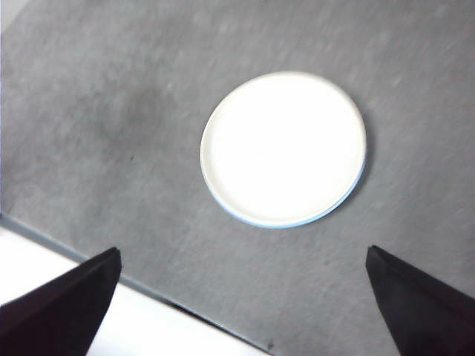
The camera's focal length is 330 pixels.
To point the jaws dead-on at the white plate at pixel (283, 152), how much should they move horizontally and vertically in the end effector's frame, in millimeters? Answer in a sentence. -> In the gripper frame, pointing the fingers straight at the white plate at pixel (283, 152) calls for a shift of 52 millimeters right and 57 millimeters down.
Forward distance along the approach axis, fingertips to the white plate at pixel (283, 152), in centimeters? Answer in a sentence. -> The approach depth from the fingertips to the white plate at pixel (283, 152) is about 31.8 centimeters.
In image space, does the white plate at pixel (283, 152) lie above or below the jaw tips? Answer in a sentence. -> The white plate at pixel (283, 152) appears above the jaw tips in the 2D image.
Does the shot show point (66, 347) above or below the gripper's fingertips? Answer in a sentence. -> Point (66, 347) appears below the gripper's fingertips in the shot.
